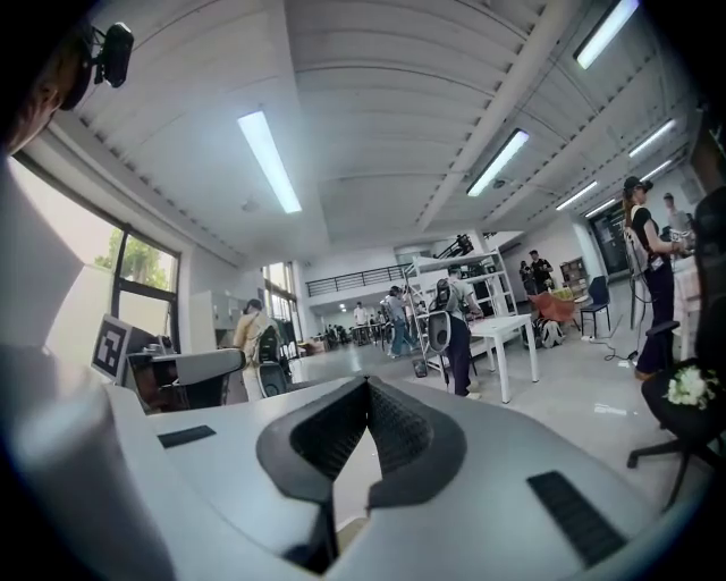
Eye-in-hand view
Q: How far is the point at x=492, y=264 away from the point at x=259, y=263?
1: 23.6 feet
2: 10.5 feet
3: 35.3 feet
4: 15.7 feet
A: 4: 15.7 feet
Q: What's the camera depth reading for the point at x=492, y=264?
1: 3.3 feet
2: 17.3 feet
3: 5.8 feet
4: 10.0 feet
A: 4: 10.0 feet
Q: What distance is there between the point at x=347, y=318 and the point at x=211, y=230?
1: 26.6 feet
2: 12.8 feet
A: 2: 12.8 feet
Q: What is the distance between the camera and the point at x=251, y=235?
1: 12.9 feet
2: 5.3 feet
3: 8.3 feet
A: 3: 8.3 feet
Q: Distance of the point at x=259, y=263 from the lens?
1: 10.5 feet
2: 37.4 feet
3: 19.8 feet
4: 70.8 feet
A: 1: 10.5 feet
Q: Tell me the distance from the camera to the point at x=211, y=230.
1: 6.8 feet
2: 0.9 feet
3: 1.8 feet
4: 3.5 feet
A: 1: 6.8 feet
